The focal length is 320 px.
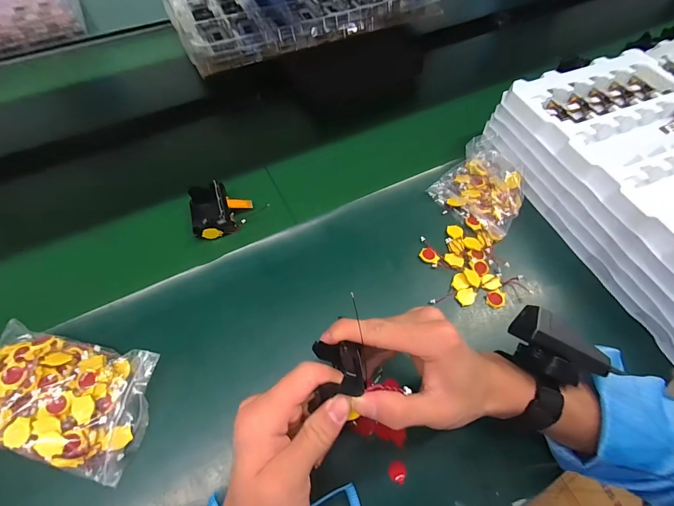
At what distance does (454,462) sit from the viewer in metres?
0.286

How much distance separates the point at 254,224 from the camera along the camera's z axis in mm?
433

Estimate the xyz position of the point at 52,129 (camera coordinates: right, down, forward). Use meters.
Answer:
(-0.795, -0.345, 0.883)

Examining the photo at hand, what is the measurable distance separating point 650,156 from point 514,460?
1.200ft

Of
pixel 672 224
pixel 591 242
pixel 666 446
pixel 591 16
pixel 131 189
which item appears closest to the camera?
pixel 666 446

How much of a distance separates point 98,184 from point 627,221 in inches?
31.72

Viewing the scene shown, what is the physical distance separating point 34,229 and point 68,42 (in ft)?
1.391

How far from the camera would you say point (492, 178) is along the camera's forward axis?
0.440 m

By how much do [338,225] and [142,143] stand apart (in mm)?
487

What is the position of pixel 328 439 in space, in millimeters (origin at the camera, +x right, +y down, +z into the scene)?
(-5, 120, 203)

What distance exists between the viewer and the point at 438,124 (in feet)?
2.073

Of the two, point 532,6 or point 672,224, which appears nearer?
point 672,224

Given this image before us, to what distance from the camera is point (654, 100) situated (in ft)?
1.370

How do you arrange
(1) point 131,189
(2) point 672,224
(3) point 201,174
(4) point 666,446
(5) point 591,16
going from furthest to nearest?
(5) point 591,16
(3) point 201,174
(1) point 131,189
(2) point 672,224
(4) point 666,446

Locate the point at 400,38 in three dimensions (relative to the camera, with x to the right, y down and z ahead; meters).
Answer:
(0.131, -0.442, 0.649)

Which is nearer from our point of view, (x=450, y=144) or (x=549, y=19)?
(x=450, y=144)

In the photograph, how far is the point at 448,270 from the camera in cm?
38.5

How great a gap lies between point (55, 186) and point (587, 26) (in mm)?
1660

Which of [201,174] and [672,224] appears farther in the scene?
[201,174]

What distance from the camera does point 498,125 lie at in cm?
45.0

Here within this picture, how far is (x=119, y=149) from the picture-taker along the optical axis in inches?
23.90

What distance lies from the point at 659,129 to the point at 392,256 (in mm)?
396

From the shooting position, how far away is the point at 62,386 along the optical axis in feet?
0.935
